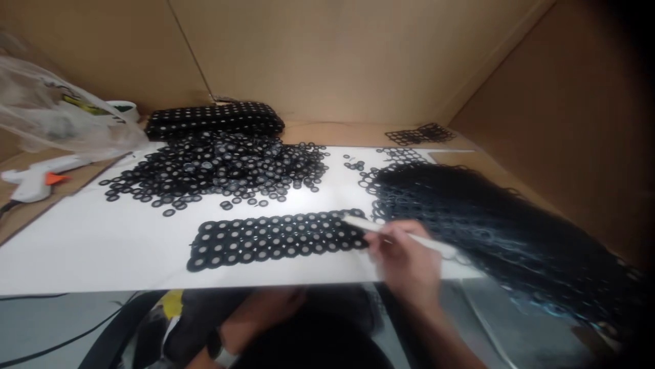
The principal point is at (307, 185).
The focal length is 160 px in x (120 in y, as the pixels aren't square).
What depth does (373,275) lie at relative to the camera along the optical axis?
252 mm

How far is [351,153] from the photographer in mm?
467

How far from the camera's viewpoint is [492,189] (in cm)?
36.9

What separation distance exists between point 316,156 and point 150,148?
423 mm

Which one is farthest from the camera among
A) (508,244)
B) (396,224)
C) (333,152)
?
(333,152)

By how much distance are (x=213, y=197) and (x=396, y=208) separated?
372 millimetres

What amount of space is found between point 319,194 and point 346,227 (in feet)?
0.34

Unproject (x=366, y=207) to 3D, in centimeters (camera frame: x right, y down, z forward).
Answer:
(12.2, 6.2, 33.7)

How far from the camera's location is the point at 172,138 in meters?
0.40

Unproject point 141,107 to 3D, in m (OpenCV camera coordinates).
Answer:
(-0.476, -0.294, 0.467)

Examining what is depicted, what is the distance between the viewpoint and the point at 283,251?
0.26 meters

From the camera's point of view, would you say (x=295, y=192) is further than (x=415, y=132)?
No

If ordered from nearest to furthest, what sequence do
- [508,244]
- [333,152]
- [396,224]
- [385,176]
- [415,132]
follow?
[396,224]
[508,244]
[385,176]
[333,152]
[415,132]

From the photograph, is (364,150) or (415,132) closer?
(364,150)

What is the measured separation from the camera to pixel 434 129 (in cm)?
56.6

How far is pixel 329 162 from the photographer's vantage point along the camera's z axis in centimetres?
42.7

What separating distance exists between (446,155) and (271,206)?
21.63 inches

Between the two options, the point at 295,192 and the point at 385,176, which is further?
the point at 385,176

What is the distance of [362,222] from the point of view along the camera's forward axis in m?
0.24

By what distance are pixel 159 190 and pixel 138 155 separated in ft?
0.61

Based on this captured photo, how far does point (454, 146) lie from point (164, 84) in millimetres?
913

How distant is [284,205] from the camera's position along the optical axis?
0.33m

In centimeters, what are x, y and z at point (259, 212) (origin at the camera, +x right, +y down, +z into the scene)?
(-9.2, 6.9, 31.0)
